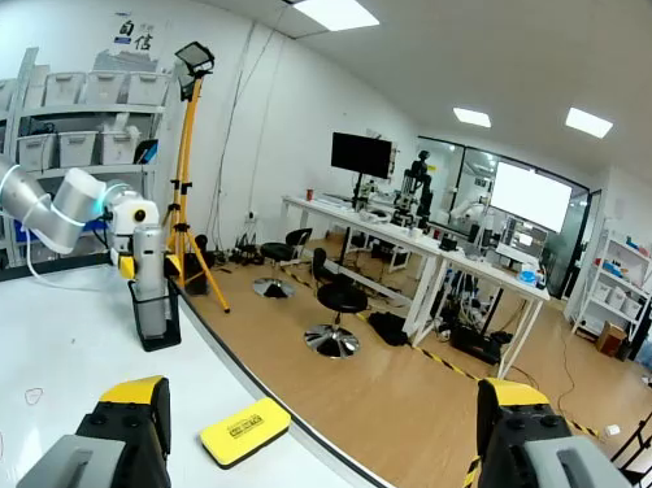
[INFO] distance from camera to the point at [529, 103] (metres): 2.5
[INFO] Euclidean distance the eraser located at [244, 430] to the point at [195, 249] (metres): 1.7
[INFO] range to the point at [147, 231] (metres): 0.3
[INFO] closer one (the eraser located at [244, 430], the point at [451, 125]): eraser located at [244, 430]
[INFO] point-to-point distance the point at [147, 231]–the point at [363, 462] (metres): 1.2
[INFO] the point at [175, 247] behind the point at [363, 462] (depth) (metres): 0.9
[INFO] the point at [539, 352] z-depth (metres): 1.9
